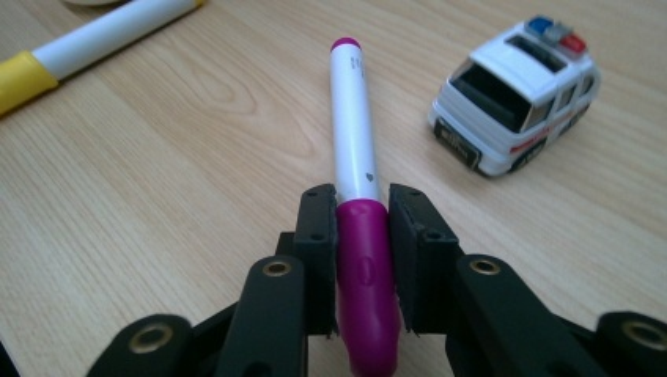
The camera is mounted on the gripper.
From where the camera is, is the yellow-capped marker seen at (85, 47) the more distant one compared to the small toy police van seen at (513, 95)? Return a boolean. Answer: true
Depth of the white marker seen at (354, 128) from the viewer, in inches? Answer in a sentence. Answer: The distance between the lens and the white marker seen at (354, 128) is 4.5 inches.
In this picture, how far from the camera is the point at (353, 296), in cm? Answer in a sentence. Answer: The point at (353, 296) lies at roughly 8.1 centimeters from the camera.
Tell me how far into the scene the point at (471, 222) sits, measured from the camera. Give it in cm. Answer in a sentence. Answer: The point at (471, 222) has a depth from the camera of 12.6 centimeters.
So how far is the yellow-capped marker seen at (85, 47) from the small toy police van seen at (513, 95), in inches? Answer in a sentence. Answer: The yellow-capped marker seen at (85, 47) and the small toy police van seen at (513, 95) are 7.4 inches apart.
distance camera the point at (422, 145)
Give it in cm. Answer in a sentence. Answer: The point at (422, 145) lies at roughly 14.4 centimeters from the camera.
